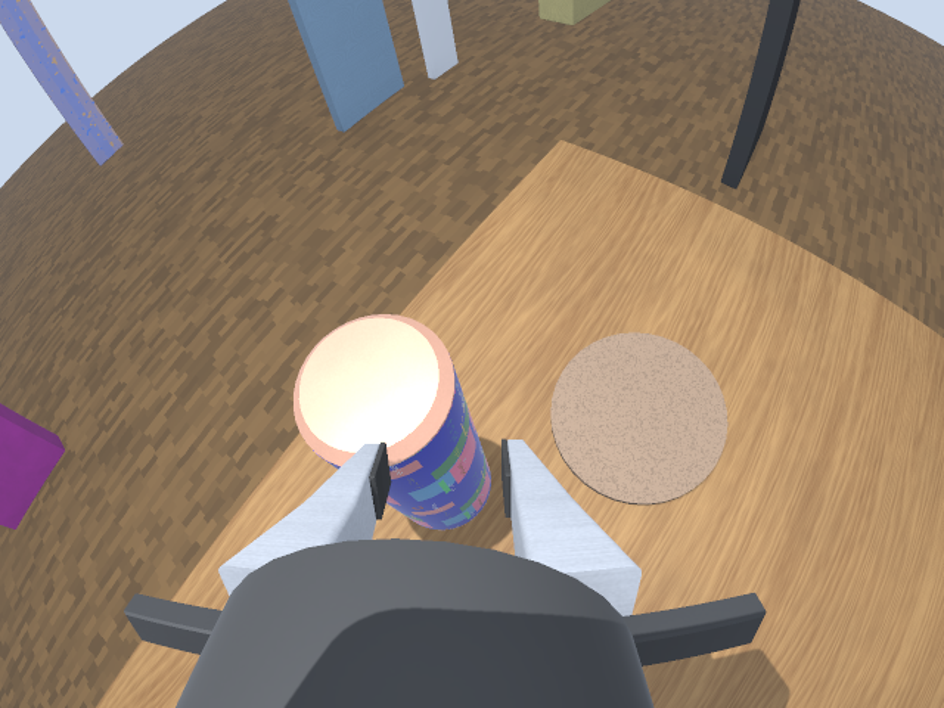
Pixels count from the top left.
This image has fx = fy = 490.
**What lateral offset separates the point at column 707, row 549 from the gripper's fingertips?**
Right: 0.132 meters

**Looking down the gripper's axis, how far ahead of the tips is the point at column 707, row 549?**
Roughly 0.067 meters

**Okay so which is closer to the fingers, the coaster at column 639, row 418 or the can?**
The can

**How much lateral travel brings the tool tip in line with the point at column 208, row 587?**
Left: 0.153 meters

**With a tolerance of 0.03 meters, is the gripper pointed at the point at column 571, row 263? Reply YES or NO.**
NO

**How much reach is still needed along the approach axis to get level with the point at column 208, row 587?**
Roughly 0.072 meters

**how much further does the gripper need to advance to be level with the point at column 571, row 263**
Roughly 0.214 meters

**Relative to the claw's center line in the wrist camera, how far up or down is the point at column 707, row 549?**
Down: 0.103 meters

